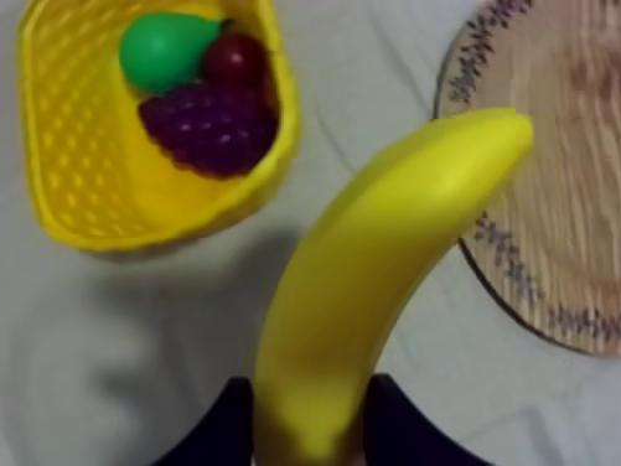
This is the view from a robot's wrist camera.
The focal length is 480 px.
**How far does the camera sit from the surface at (4, 224), in cm?**
40.4 cm.

**How far does the camera sit from the surface at (110, 244), in cm?**
27.3 cm.

**How far does the camera sit from the surface at (414, 40), in cm?**
35.8 cm.

**How far does the camera sit from the surface at (377, 108), in cm?**
36.1 cm.

**How far does the camera sit from the surface at (497, 87), in cm?**
34.0 cm.

**How far does the camera sit from the surface at (371, 148), in cm?**
36.0 cm.

**distance from camera to the surface at (103, 107), in cm?**
36.1 cm.

**In three-dimensional space, how far apart are the surface at (103, 107) and the surface at (414, 40), in cm?**
26.0 cm.

